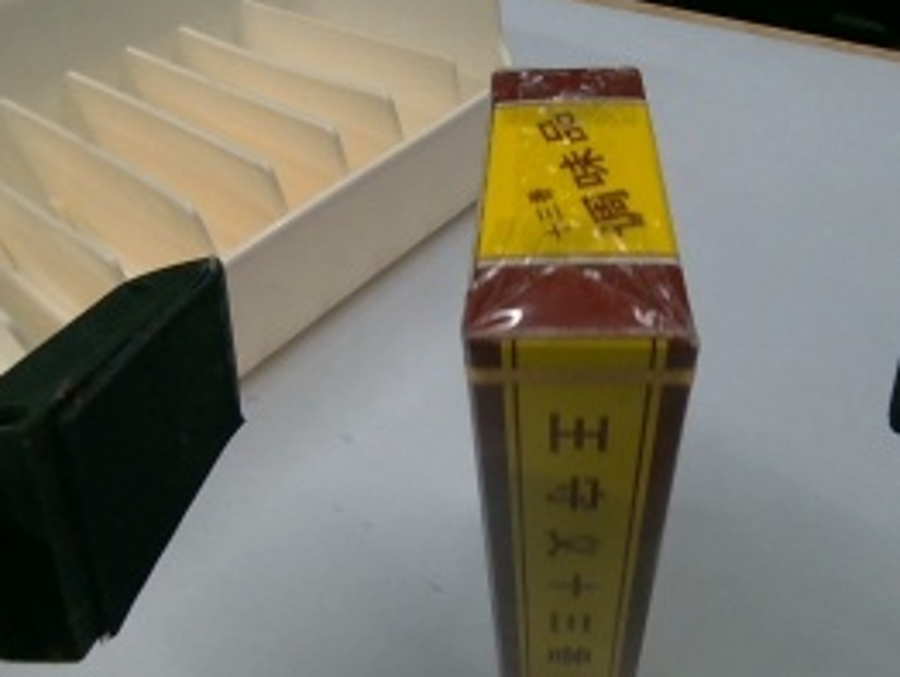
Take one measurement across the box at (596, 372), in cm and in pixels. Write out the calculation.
Actual size ≈ 1.9 cm
Edge pixels: (468, 372), (692, 372)
Apparent size = 692 - 468 = 224 px
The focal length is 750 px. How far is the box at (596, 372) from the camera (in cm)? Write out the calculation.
Depth = focal length × actual size / apparent size = 750 × 1.9 / 224 = 6.4 cm
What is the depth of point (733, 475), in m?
0.196
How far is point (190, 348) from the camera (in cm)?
8.1
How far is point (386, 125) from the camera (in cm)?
25.0
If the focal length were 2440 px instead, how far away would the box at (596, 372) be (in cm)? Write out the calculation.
Depth = focal length × actual size / apparent size = 2440 × 1.9 / 224 = 20.7 cm
